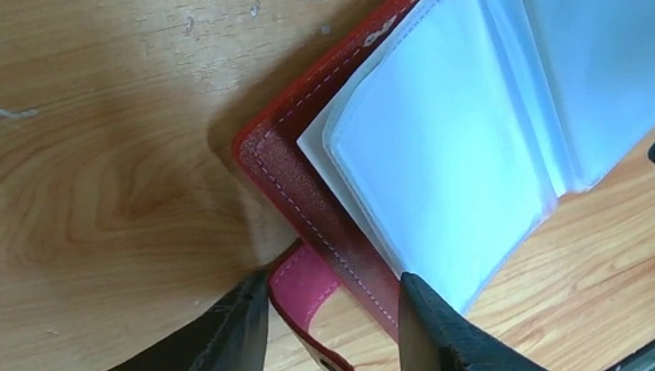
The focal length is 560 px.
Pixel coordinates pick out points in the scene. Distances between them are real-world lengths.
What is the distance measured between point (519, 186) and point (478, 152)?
2.4 centimetres

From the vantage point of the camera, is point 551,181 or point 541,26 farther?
point 551,181

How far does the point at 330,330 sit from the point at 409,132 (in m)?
0.071

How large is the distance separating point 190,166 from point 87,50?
0.033 meters

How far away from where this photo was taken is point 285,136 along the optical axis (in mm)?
128

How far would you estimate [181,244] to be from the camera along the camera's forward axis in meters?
0.135

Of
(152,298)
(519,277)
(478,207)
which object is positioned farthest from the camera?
(519,277)

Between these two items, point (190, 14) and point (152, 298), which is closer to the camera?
point (190, 14)

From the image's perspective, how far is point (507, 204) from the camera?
0.169m

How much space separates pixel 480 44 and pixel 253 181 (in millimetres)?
68

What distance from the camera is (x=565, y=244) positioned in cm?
21.8

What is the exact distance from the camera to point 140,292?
134mm

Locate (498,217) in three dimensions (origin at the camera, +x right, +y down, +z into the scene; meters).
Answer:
(0.053, 0.010, 0.169)

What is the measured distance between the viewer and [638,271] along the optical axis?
26.0 cm

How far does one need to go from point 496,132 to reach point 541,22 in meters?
0.031

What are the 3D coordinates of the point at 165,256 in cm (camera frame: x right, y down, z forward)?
(-3.9, 1.7, 13.4)

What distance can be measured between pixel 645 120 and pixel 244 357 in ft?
0.515

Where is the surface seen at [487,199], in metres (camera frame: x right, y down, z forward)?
(0.047, 0.004, 0.164)

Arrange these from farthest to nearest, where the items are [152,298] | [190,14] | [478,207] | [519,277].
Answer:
[519,277] → [478,207] → [152,298] → [190,14]

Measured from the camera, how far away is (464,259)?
0.542 ft

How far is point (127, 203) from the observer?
0.408ft

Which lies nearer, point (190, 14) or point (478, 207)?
point (190, 14)

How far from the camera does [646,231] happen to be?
0.812 ft
